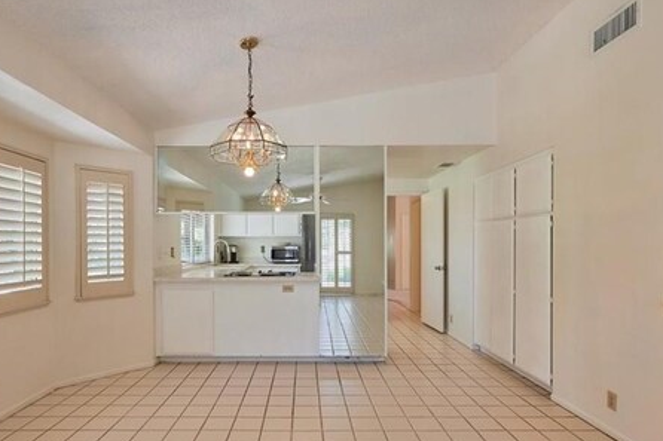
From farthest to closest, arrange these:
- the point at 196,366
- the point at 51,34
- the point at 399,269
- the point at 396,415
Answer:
the point at 399,269, the point at 196,366, the point at 396,415, the point at 51,34

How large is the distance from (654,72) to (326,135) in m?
2.94

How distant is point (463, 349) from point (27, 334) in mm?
4411

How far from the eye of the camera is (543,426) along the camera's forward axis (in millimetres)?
2996

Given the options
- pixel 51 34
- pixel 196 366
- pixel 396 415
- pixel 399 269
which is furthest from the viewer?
pixel 399 269

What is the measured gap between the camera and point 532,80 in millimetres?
3847

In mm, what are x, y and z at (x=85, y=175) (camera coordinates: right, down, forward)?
(-2299, -412, 4050)

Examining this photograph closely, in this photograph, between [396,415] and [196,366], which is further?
[196,366]

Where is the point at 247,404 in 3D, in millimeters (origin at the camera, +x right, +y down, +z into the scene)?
(-675, 1486, 3436)

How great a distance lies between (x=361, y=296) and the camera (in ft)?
17.1

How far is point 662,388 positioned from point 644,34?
6.83 feet

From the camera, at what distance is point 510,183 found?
13.8ft

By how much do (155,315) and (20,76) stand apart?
2.76m

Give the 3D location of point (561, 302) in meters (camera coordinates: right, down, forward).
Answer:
(1.83, 0.65, 3.40)

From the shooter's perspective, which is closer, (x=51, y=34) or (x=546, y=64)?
(x=51, y=34)

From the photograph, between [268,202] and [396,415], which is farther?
[268,202]

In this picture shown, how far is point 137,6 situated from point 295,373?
3356mm

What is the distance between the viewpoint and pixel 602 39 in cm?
298

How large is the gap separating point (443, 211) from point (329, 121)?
7.22ft

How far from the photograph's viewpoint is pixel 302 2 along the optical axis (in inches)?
104

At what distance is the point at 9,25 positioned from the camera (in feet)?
7.94

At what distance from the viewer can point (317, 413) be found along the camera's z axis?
3.25m

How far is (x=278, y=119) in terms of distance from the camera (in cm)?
474
